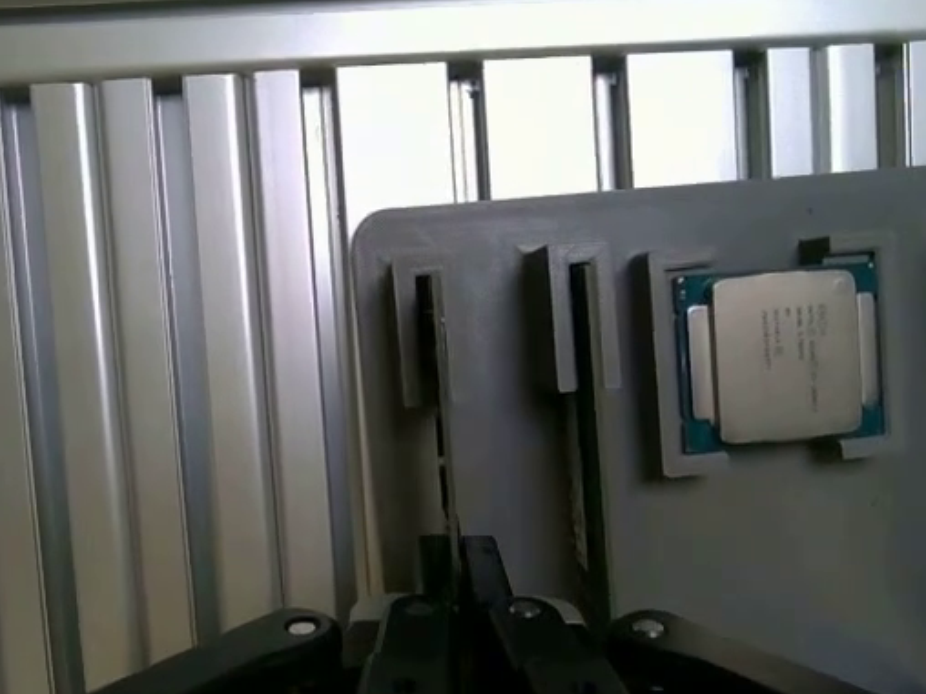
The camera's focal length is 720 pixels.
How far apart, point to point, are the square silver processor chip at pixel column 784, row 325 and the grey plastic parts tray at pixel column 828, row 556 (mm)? Just about 68 mm.
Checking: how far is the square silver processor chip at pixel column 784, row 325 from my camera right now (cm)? Looks like 18 cm.
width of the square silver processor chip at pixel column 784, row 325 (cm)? The square silver processor chip at pixel column 784, row 325: about 4 cm.
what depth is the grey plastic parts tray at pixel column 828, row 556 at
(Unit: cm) I'd say 20 cm.
